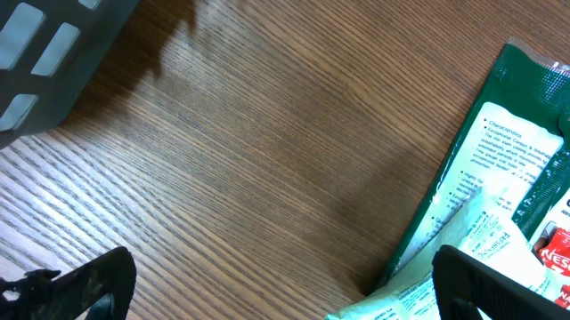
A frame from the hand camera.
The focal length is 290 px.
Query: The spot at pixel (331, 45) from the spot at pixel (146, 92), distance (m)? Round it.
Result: about 0.12 m
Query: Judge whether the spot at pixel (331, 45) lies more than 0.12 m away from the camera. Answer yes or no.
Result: yes
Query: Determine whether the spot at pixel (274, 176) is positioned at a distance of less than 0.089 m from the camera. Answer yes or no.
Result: no
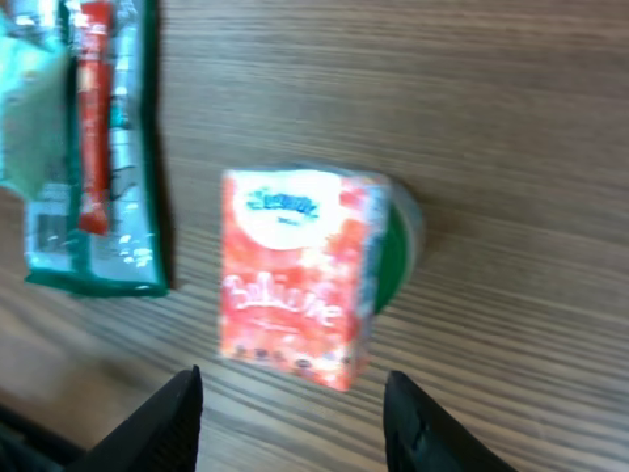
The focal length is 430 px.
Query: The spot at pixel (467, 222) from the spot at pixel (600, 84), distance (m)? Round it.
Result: about 0.08 m
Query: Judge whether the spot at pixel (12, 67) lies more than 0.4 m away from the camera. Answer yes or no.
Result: no
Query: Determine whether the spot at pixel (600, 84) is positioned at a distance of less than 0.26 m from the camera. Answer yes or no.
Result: yes
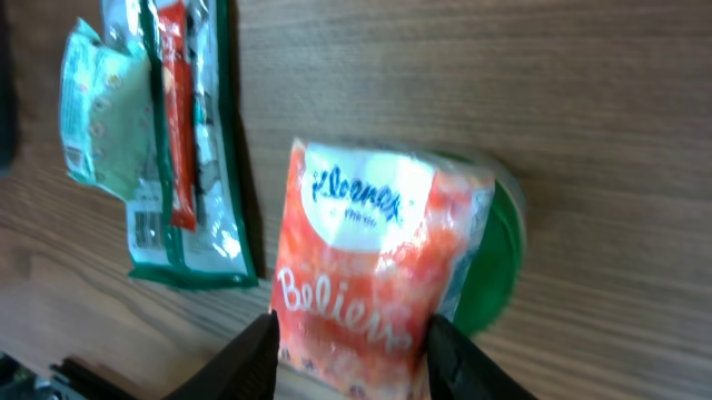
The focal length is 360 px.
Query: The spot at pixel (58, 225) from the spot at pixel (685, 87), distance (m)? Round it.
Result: about 0.52 m
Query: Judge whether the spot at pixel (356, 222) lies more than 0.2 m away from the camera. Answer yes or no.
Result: no
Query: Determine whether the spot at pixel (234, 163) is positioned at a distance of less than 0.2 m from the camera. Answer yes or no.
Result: no
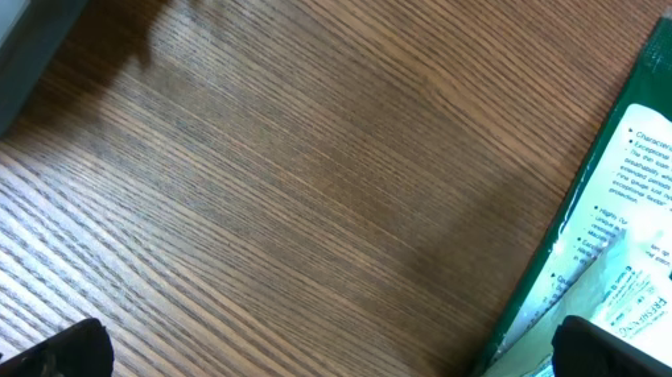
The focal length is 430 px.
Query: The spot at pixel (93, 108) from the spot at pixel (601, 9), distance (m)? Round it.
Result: about 0.22 m
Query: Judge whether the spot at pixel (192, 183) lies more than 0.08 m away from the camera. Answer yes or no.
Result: yes
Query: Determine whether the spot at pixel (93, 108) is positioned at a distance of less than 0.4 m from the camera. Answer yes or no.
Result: yes
